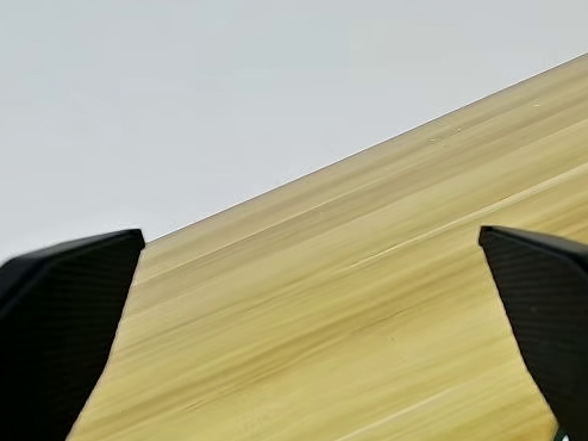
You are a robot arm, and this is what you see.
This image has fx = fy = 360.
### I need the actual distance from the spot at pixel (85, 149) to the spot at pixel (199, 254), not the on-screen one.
0.247 m or so.

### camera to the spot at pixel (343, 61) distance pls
0.599 m.

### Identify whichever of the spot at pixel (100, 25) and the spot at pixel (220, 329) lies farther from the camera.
The spot at pixel (100, 25) is further.

